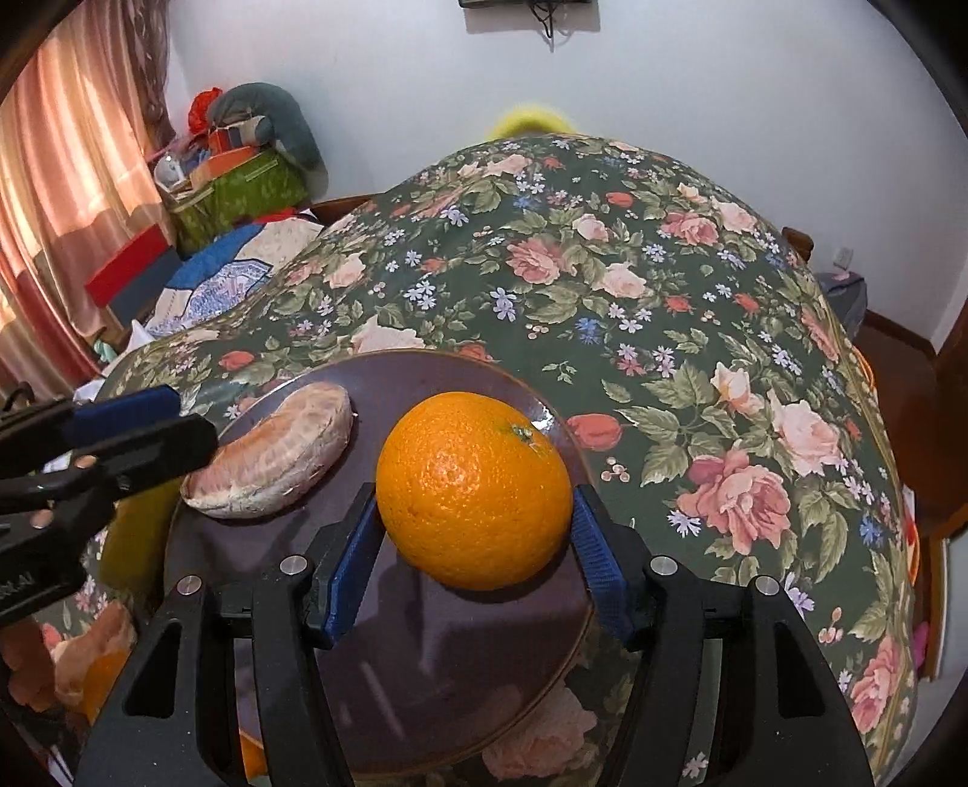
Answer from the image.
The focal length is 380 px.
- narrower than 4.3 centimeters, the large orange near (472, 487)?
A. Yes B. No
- B
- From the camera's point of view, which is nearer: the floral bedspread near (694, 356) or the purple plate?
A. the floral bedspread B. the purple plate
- B
